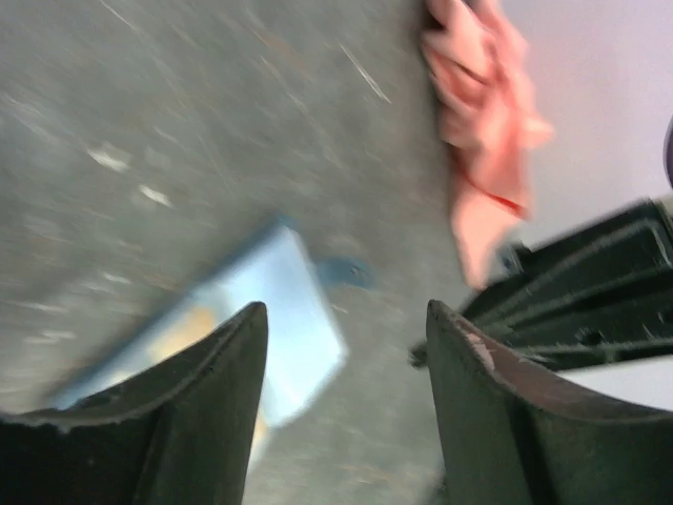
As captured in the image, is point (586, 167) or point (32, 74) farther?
point (586, 167)

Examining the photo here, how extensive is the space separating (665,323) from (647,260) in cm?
2.8

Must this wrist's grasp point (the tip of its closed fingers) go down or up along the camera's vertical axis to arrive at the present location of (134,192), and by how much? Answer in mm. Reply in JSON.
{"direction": "up", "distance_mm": 46}

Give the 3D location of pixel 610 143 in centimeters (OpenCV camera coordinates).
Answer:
(38.3, -15.2, 62.0)

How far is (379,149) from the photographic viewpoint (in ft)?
1.241

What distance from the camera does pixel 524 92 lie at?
0.467 m

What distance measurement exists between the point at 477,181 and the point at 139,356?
39.5 centimetres

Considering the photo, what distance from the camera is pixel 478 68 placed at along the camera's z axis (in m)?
0.435

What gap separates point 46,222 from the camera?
0.175 metres

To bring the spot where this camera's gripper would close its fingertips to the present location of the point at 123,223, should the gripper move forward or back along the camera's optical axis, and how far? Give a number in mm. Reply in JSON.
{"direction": "forward", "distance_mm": 50}

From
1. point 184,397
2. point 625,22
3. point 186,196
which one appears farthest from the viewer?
point 625,22

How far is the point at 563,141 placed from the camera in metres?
0.652

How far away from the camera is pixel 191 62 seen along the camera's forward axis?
0.229 metres

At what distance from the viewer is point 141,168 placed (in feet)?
0.678

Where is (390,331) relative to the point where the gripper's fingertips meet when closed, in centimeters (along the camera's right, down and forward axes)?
(4.4, 4.9, 24.0)

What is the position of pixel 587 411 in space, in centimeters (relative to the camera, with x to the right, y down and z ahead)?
(3.5, 2.2, 6.1)

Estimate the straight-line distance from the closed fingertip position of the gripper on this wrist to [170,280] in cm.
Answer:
10.7

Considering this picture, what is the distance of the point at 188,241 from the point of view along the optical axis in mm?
227

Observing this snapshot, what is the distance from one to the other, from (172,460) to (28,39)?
175 millimetres

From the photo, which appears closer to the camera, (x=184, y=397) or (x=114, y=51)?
(x=184, y=397)

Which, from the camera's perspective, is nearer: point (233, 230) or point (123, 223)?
point (123, 223)

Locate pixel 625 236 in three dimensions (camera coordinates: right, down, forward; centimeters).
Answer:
(12.9, -0.7, 19.8)

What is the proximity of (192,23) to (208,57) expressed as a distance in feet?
0.055

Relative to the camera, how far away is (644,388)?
0.702 meters

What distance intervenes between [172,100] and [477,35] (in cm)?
31.8

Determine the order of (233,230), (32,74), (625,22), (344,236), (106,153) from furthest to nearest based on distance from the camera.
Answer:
1. (625,22)
2. (344,236)
3. (233,230)
4. (106,153)
5. (32,74)
